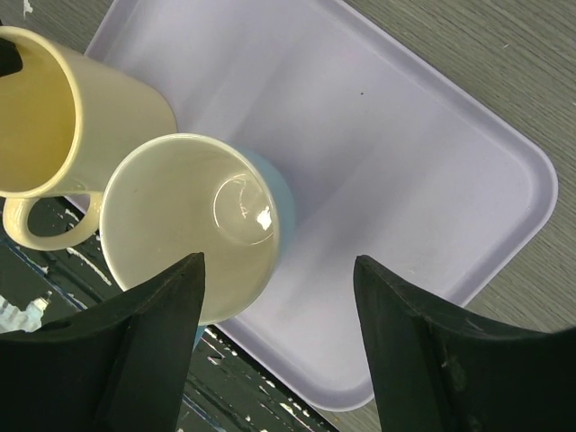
**Question:** Find the depth of the tray @ 387,153. I need it in millimeters. Return JSON.
**Answer:** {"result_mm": 228}

**Question:** depth of the white-and-blue cup @ 181,217
I need it in millimeters. Return JSON.
**Answer:** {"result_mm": 210}

**Question:** Is it pixel 331,46 or pixel 128,284 that's closer to the camera? Return JSON.
**Answer:** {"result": "pixel 128,284"}

**Question:** Which is closer: the cream-yellow cup @ 36,118, pixel 358,280? Return JSON.
**Answer:** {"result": "pixel 358,280"}

